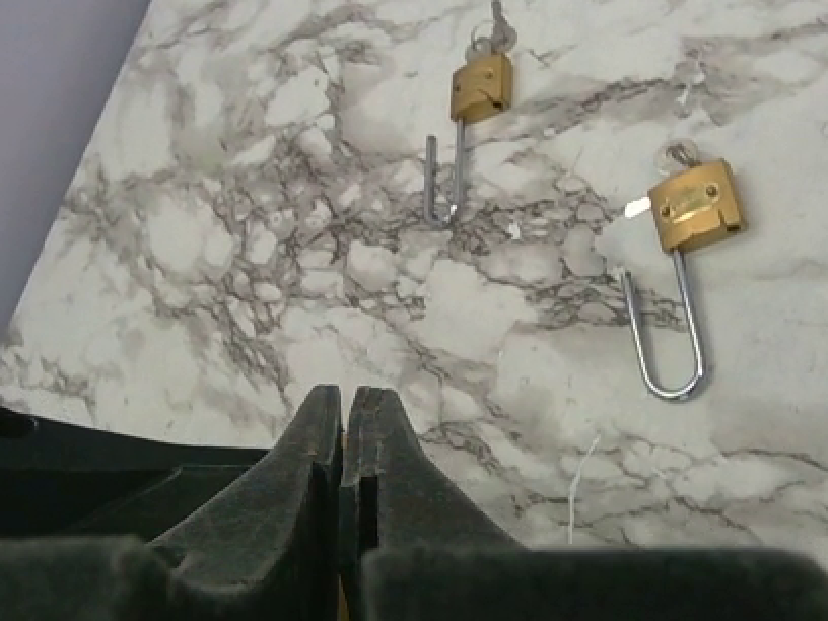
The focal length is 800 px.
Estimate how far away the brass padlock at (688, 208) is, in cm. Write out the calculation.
Physical span ~ 2.9 cm
Endpoints: (653, 218), (735, 196)
Span in pixels = sqrt((735 - 653)**2 + (218 - 196)**2) = 85 px
Distance from the camera = focal length * physical span / span in pixels = 800 * 2.9 / 85 = 27.3 cm
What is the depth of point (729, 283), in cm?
28.0
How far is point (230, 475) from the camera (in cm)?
17.0
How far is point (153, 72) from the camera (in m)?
0.635
